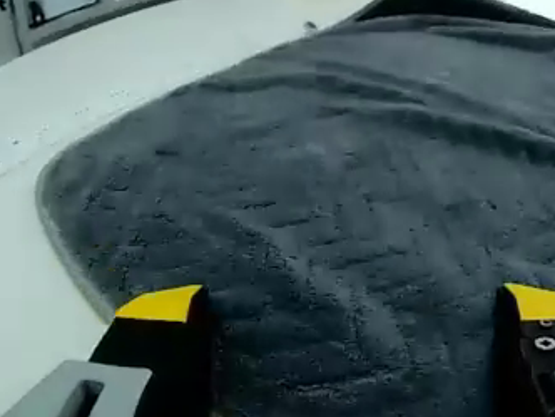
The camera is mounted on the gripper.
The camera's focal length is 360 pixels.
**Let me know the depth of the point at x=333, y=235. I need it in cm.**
About 15.0 centimeters

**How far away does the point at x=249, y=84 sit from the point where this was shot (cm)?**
About 27.6 centimeters

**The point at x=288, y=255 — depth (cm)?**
About 14.5 centimeters

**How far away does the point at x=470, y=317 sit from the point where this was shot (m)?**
About 0.109 meters

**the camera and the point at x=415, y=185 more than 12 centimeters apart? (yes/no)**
Yes

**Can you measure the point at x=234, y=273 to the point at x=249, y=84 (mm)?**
About 184 millimeters

